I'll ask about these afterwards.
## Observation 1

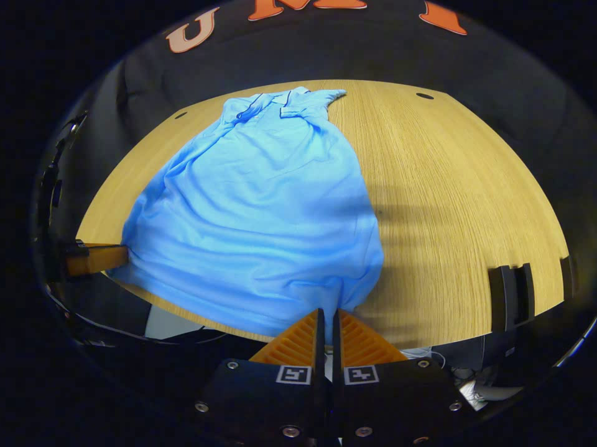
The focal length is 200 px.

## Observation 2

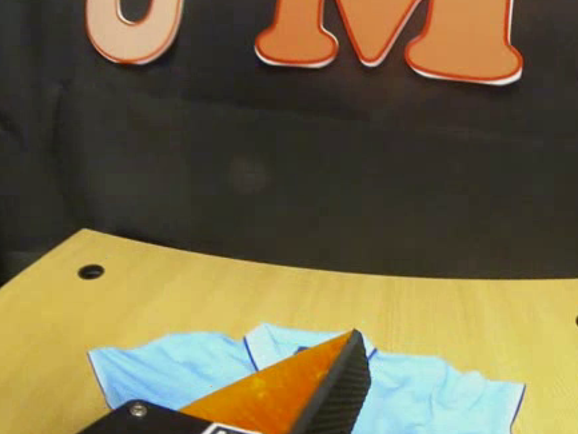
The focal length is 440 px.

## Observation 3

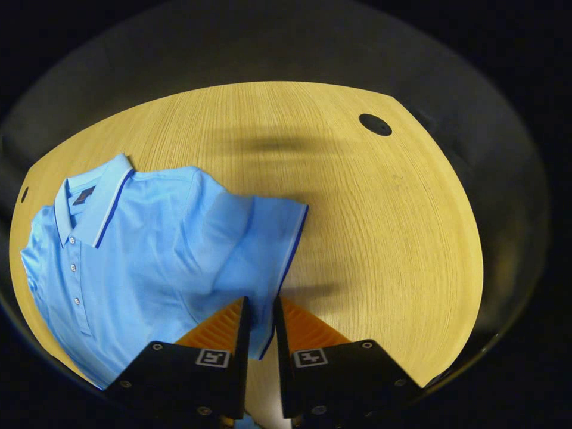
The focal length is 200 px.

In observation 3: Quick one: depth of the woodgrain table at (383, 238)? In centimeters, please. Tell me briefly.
15.2 centimeters or so.

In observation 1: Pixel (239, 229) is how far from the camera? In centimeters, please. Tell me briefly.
Its depth is about 17.4 centimeters.

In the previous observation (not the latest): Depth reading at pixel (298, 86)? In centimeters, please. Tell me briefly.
Pixel (298, 86) sits about 55.4 centimeters away.

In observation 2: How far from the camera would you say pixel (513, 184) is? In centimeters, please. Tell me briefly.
It's 52.4 centimeters away.

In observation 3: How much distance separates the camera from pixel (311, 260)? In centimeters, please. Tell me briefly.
Roughly 14.0 centimeters.

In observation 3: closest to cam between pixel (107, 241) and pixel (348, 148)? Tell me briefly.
Pixel (107, 241) is closest.

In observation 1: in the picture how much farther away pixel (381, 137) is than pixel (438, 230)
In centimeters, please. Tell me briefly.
I'd say 9.2 centimeters.

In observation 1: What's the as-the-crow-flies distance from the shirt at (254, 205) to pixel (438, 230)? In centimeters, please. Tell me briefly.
Roughly 17.3 centimeters.

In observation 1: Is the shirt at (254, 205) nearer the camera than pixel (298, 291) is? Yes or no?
no

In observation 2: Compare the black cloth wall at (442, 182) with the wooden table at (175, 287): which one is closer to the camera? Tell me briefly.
Closer: the black cloth wall

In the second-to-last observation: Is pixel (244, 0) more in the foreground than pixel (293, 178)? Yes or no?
yes

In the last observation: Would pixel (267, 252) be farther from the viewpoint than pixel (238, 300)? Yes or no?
yes

